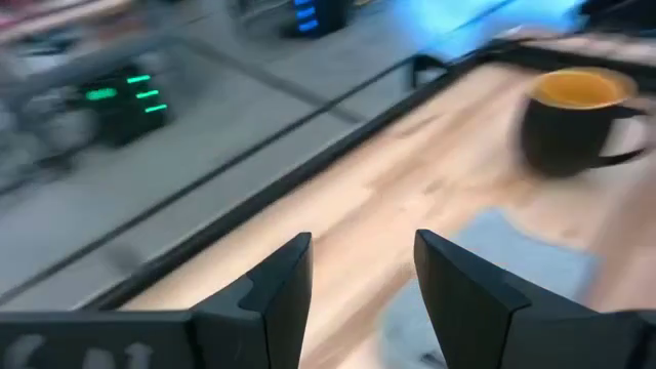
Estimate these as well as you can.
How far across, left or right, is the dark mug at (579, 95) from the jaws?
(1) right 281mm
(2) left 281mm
(1)
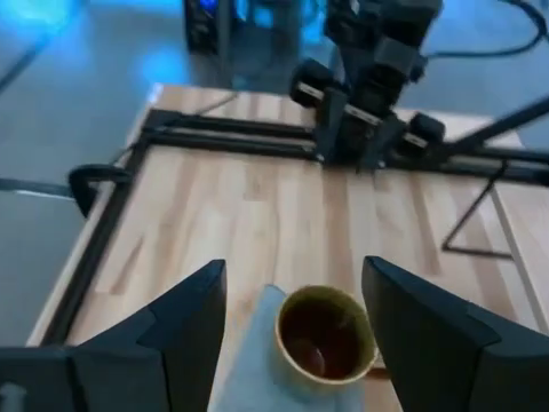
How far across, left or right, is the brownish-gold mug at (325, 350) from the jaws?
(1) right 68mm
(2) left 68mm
(1)
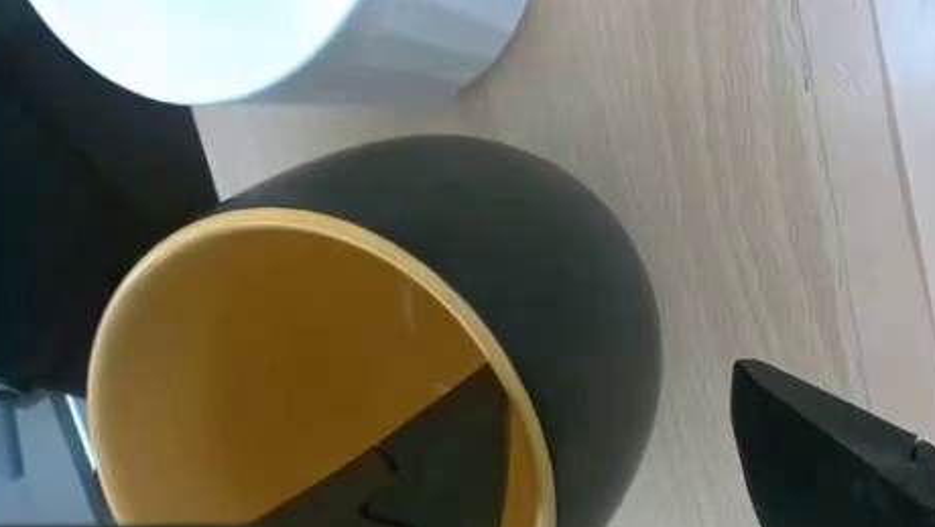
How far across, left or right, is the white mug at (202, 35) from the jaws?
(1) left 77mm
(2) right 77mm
(1)
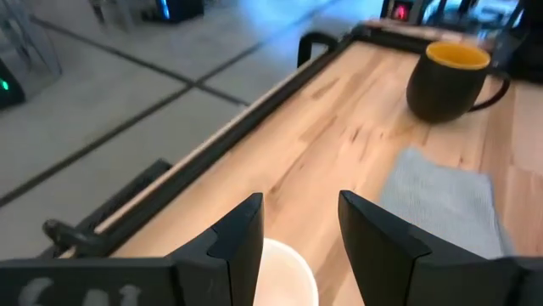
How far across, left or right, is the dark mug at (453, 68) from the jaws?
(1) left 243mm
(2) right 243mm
(2)
